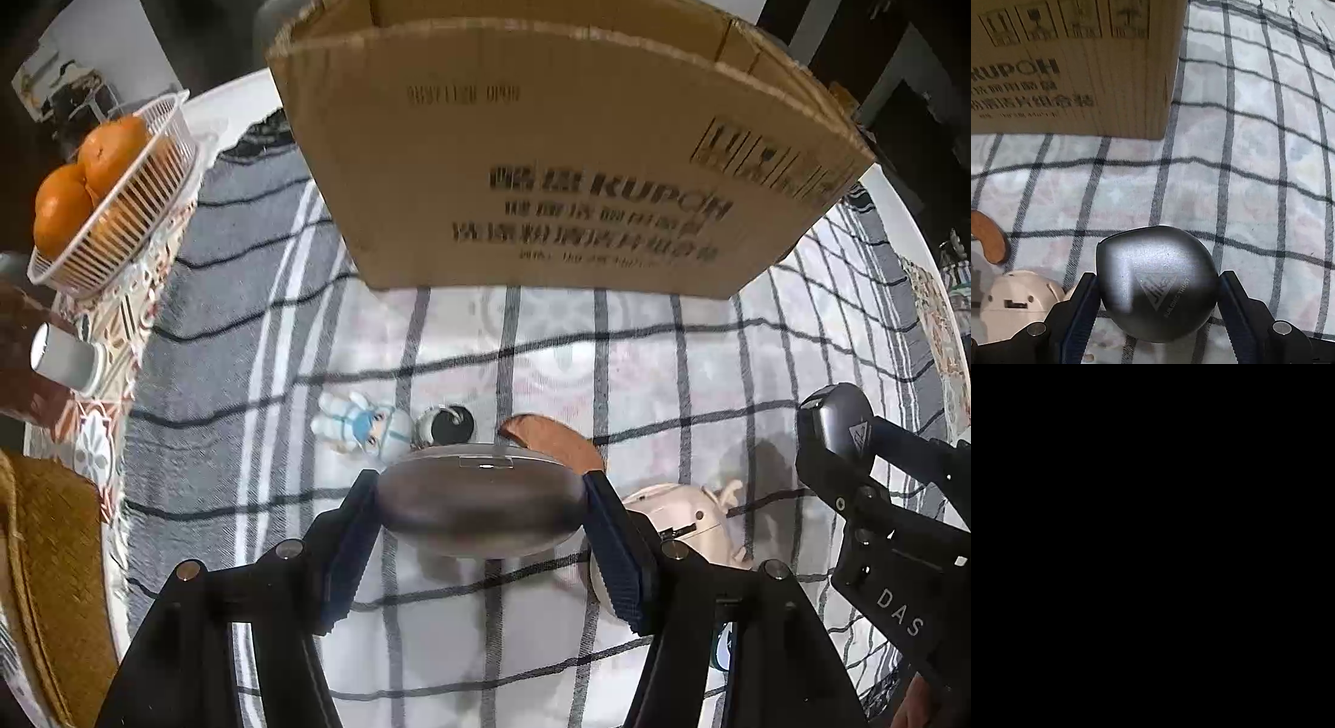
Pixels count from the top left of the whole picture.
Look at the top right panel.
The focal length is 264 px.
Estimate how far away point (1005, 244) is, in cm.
16.9
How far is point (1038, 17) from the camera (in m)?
0.085
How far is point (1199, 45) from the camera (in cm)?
23.7
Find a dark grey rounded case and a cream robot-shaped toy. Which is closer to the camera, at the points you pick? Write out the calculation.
Dark grey rounded case: pixel (1158, 283), depth ≈ 10.0 cm
Cream robot-shaped toy: pixel (1017, 300), depth ≈ 13.6 cm
Compare the depths: 10.0 < 13.6
Closer: dark grey rounded case
